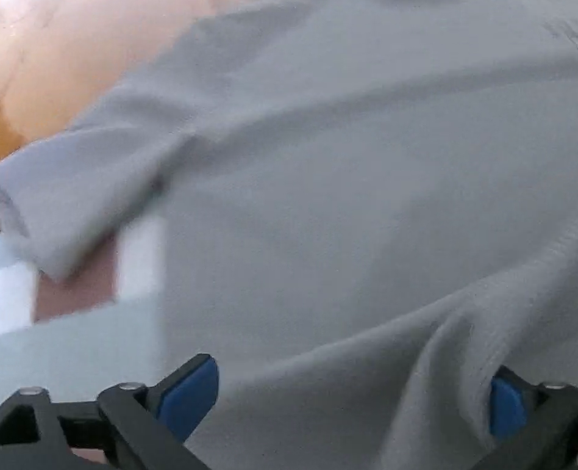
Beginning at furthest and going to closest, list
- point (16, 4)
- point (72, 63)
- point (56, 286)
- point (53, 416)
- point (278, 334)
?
point (16, 4) > point (72, 63) > point (56, 286) > point (278, 334) > point (53, 416)

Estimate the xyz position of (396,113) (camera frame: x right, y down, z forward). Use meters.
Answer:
(0.072, -0.084, 0.300)

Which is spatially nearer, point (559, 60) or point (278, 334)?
point (278, 334)

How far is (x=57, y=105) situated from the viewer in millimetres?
449

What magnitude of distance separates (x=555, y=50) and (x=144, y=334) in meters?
0.38

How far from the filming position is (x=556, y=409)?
7.7cm

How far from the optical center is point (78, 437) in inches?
3.41

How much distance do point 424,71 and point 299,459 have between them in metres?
0.28

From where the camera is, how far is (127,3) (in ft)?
1.87

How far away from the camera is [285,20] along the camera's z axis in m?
0.41

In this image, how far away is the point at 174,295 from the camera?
0.26 meters

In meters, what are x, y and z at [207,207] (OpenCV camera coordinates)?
(-0.053, -0.018, 0.292)

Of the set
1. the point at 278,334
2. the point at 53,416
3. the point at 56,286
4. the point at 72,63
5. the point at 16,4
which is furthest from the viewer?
the point at 16,4

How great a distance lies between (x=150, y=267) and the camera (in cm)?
28.3

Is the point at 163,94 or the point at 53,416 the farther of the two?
the point at 163,94

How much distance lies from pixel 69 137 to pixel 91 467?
0.35 m

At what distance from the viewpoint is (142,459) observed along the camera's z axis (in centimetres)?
7.0

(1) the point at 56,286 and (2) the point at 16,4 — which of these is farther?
(2) the point at 16,4

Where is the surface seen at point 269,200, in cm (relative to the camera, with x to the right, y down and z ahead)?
(-1.2, -2.1, 28.2)

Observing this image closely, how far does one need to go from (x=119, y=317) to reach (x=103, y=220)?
7.7 centimetres

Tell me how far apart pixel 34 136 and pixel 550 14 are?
0.54 meters

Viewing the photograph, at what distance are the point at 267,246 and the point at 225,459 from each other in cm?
12.3

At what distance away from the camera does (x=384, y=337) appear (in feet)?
0.62
